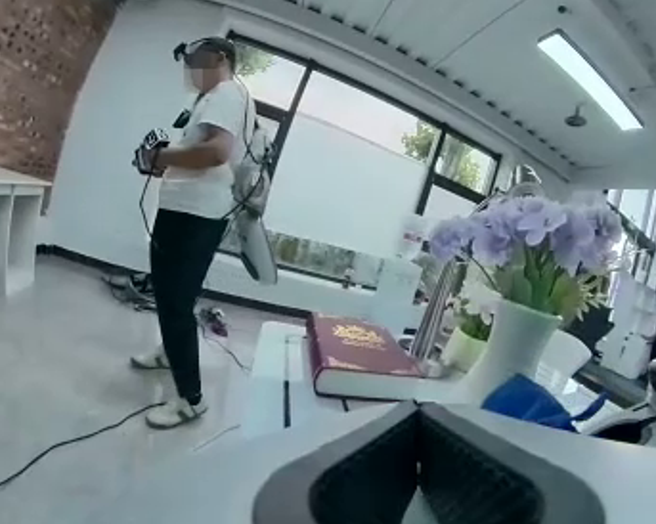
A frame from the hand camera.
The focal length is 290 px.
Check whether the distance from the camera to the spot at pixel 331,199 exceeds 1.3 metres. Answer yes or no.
Yes.

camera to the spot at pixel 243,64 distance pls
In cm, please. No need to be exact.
Roughly 270 centimetres.

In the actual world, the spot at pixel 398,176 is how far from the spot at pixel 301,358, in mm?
Roughly 2965 millimetres.

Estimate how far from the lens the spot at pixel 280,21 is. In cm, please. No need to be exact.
Roughly 234 centimetres.

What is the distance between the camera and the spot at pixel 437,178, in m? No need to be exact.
Roughly 3.17 metres.

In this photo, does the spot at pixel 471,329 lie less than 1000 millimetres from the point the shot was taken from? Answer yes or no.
Yes.

